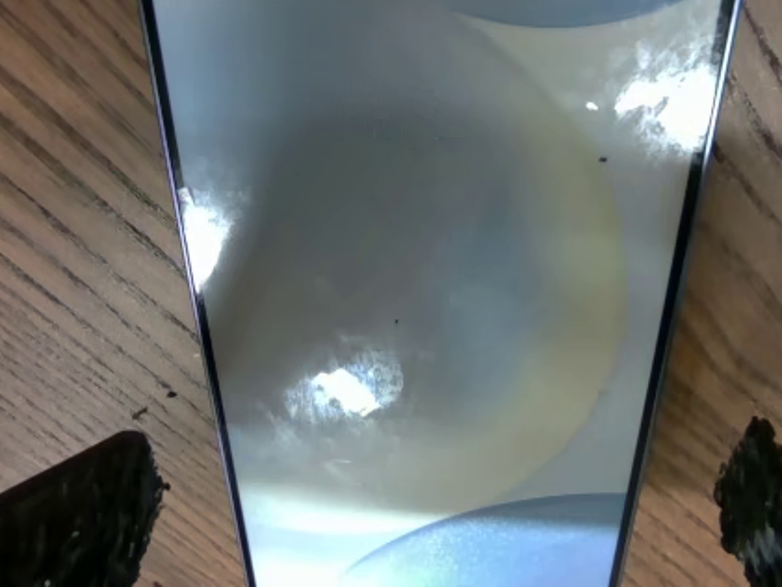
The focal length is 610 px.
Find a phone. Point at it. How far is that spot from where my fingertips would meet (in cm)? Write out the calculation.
Where the fingertips would meet: pixel (445, 467), depth ≈ 9.5 cm
Phone: pixel (439, 78), depth ≈ 8.4 cm
Forward = object depth - fingertip depth = 8.4 - 9.5 = -1.1 cm
Right of the fingertips ≈ -0.1 cm
Down from the fingertips ≈ -5.8 cm
Straight-line distance = √(forward² + right² + down²) = √((-1.1)² + (-0.1)² + (-5.8)²) = 5.9 cm
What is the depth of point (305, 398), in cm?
10.8
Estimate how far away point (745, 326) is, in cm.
10.2
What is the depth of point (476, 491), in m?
0.113
